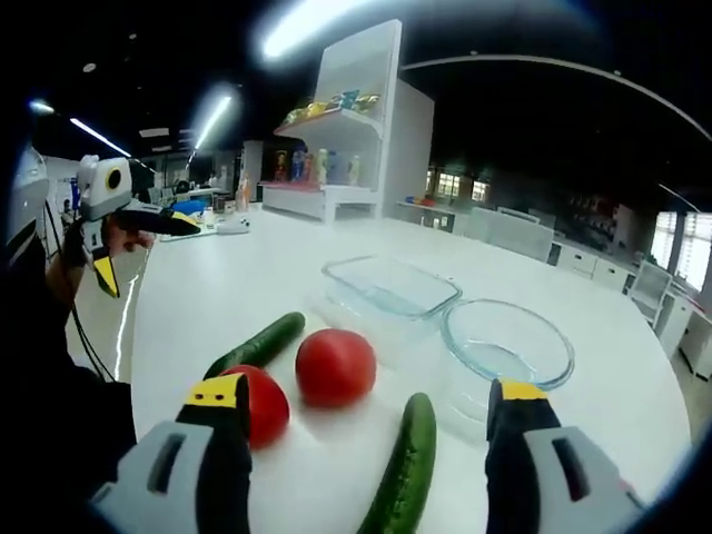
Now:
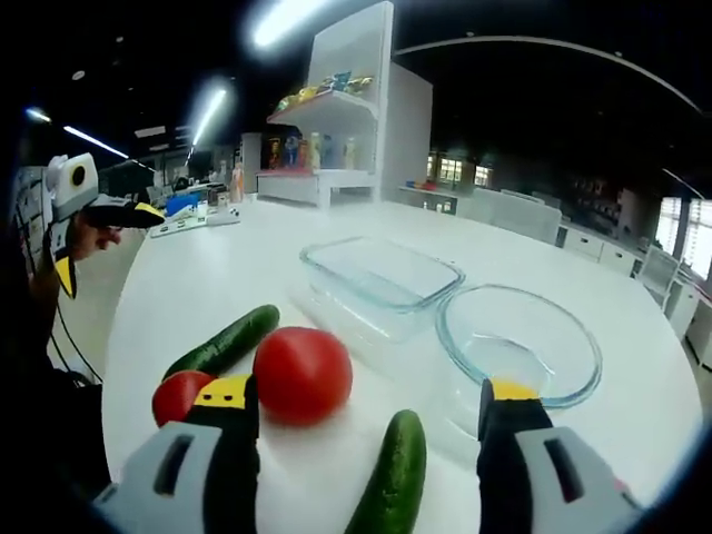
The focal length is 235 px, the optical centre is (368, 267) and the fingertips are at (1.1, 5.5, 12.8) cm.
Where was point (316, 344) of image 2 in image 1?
[348, 342]
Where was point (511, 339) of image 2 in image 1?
[499, 345]
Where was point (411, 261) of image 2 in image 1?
[416, 279]
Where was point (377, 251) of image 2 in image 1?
[386, 268]
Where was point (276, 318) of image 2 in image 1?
[302, 324]
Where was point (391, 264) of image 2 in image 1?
[398, 279]
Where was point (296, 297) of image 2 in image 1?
[315, 306]
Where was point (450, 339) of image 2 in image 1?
[453, 342]
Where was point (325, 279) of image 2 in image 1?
[345, 291]
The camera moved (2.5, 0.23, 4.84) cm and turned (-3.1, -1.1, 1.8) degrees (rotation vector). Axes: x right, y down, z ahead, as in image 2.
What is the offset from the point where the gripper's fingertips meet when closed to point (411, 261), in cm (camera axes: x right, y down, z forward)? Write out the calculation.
In image 1: (416, 279)
Lens distortion: small
With the camera's turn undone = (416, 279) rotated by (3.1, 1.1, -1.8) degrees = (421, 265)
Disparity in x = 421 − 411 = 10 px
Pixels from centre = 421 − 368 = 53 px
Depth = (focal length × move right − pixels from centre × move ahead) / disparity = (235 × 2.5 − 53 × 4.84) / 10 = (587.5 − 256.52) / 10 = 330.98 / 10 = 33.1 cm
Right of the camera ≈ 6.1 cm
Down from the camera ≈ -0.7 cm
Offset = (right, down, depth) − fingertips = (6.1, -0.7, 33.1) − (1.1, 5.5, 12.8) = (5.0, -6.2, 20.3) cm
Would the fingertips close on that exact spot? no
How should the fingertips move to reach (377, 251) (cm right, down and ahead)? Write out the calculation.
In image 1: (386, 268)
Lens distortion: small
With the camera's turn undone = (386, 268) rotated by (3.1, 1.1, -1.8) degrees = (390, 255)
Disparity in x = 390 − 377 = 13 px
Pixels from centre = 390 − 368 = 22 px
Depth = (focal length × move right − pixels from centre × move ahead) / disparity = (235 × 2.5 − 22 × 4.84) / 13 = (587.5 − 106.48) / 13 = 481.02 / 13 = 37.0 cm
Right of the camera = (x − centre x) × depth / focal length = (377 − 368) × 37.0 / 235 = 1.4 cm
Down from the camera = (y − centre y) × depth / focal length = (251 − 267) × 37.0 / 235 = -2.5 cm
Offset = (right, down, depth) − fingertips = (1.4, -2.5, 37.0) − (1.1, 5.5, 12.8) = (0.3, -8.0, 24.2) cm
Would the fingertips close on that exact spot? no
